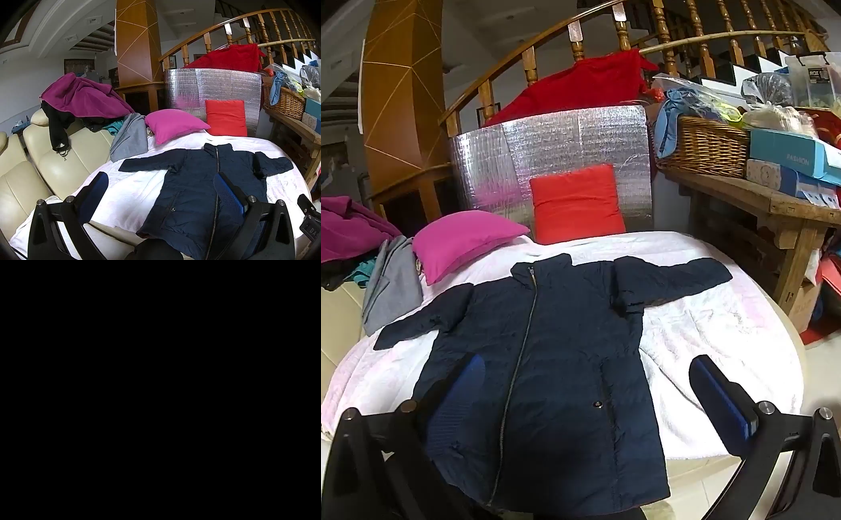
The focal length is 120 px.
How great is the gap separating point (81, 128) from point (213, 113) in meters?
1.112

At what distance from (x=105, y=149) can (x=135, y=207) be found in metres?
0.474

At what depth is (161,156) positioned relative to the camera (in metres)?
0.645

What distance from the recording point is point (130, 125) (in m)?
0.912

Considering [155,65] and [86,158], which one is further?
[155,65]

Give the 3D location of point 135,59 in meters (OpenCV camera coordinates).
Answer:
(-0.234, -0.747, 0.995)

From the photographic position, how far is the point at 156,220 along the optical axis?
1.118 ft

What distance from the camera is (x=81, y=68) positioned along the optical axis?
3.339 m

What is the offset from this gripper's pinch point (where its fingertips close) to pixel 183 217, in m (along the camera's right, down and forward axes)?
(0.077, 0.234, 0.210)

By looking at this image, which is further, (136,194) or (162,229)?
(136,194)

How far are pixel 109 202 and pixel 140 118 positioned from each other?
686 mm

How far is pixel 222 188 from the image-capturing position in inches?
3.49

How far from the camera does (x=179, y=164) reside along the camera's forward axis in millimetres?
577

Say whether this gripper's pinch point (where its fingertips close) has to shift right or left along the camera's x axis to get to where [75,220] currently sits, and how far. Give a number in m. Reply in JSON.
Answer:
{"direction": "left", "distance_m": 0.049}

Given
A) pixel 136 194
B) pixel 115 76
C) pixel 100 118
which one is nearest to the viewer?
pixel 136 194

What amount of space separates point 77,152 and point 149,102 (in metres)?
0.793

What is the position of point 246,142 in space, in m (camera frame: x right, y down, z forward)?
(0.661, 0.043, 0.772)

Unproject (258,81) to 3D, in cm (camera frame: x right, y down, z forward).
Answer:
(95.4, -54.3, 81.4)

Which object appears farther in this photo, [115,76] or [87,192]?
[115,76]

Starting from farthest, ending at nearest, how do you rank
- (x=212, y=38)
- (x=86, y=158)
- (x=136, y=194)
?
(x=212, y=38)
(x=86, y=158)
(x=136, y=194)

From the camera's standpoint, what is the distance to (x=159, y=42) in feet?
3.694

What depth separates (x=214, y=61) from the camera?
95.6 cm

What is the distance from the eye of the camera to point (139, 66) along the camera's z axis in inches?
40.02

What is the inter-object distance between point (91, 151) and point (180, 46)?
4.213ft

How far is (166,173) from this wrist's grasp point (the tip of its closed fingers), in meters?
0.483

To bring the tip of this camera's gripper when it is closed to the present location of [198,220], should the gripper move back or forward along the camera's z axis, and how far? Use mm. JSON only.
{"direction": "forward", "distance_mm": 190}

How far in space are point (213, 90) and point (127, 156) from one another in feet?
3.295
